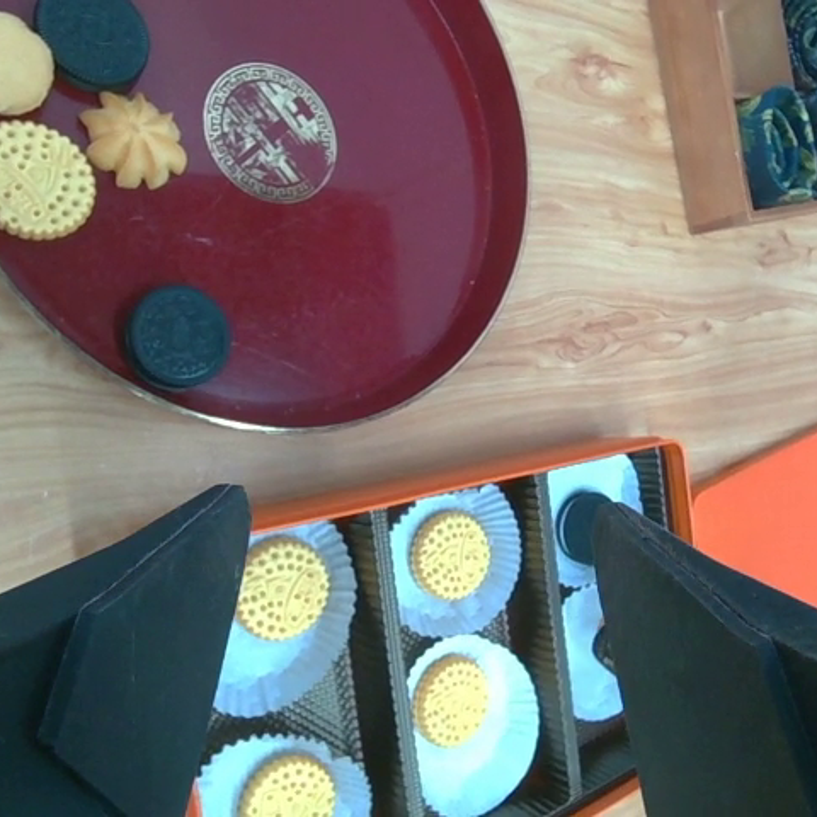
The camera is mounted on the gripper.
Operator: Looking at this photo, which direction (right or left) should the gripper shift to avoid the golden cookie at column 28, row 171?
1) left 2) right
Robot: 2
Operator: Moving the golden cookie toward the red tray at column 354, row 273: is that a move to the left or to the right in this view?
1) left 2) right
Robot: 2
